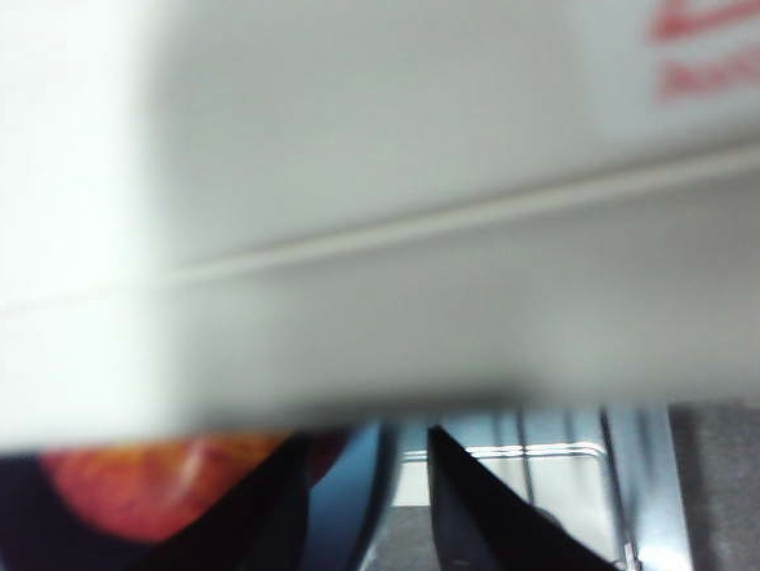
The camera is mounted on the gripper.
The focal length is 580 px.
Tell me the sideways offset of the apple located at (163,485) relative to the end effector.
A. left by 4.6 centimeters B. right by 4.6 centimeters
A. left by 4.6 centimeters
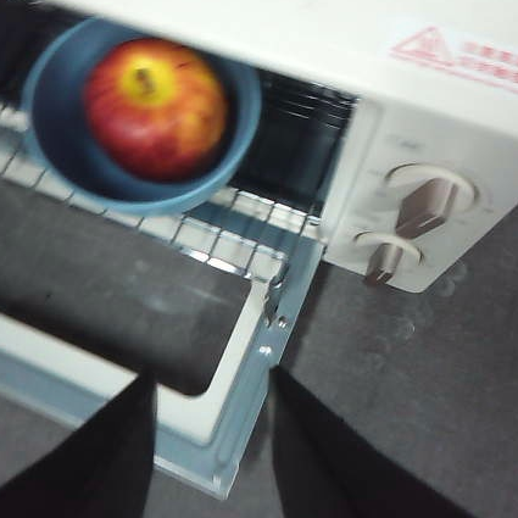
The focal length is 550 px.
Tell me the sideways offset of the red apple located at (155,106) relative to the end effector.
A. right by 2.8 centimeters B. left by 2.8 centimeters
B. left by 2.8 centimeters
